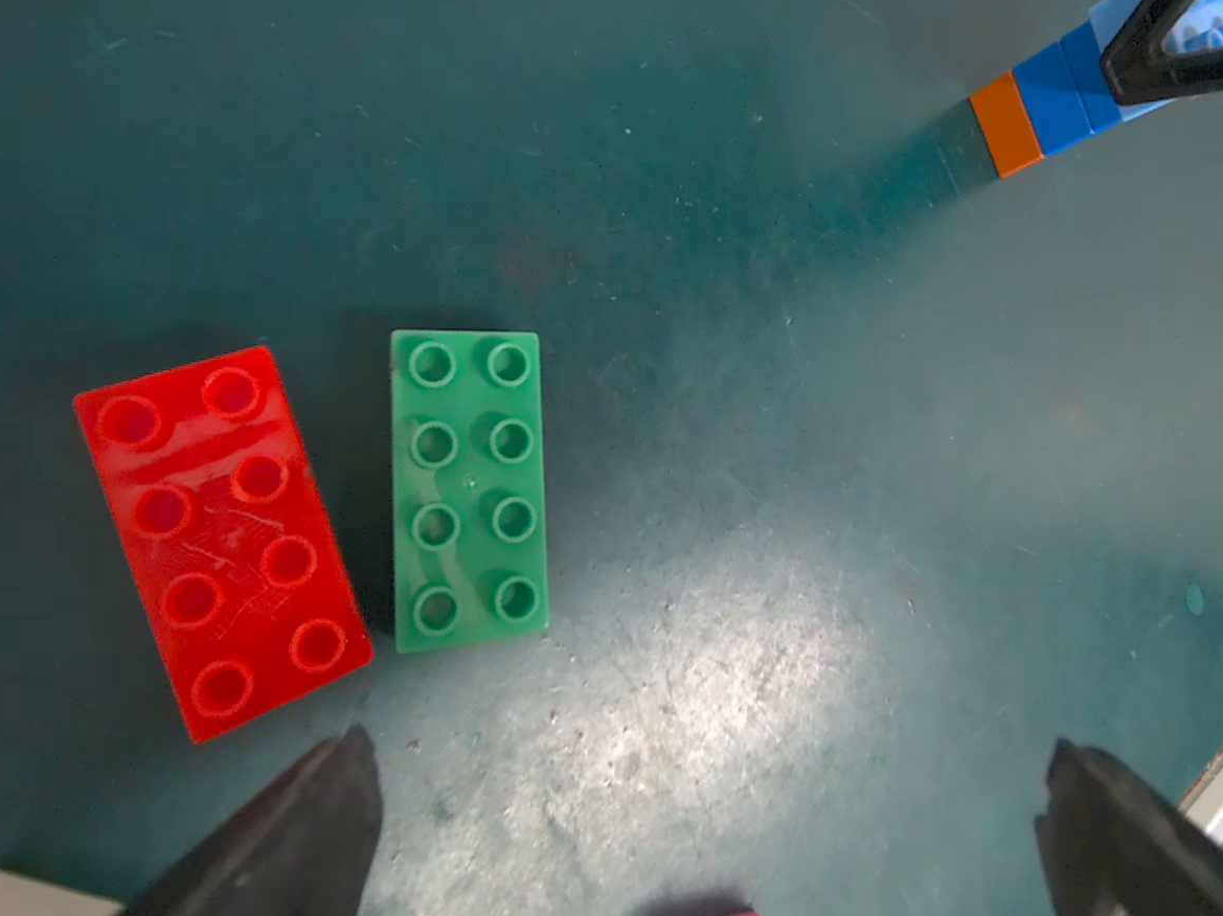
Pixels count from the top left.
Input: The green brick near (468, 490) less wide than 0.06 metres?
Options: Yes | No
Output: Yes
Input: depth of the green brick near (468, 490)
Options: 0.151 metres | 0.232 metres
Output: 0.151 metres
Input: Camera distance of the red brick near (224, 543)?
Options: 0.132 metres | 0.065 metres
Output: 0.132 metres
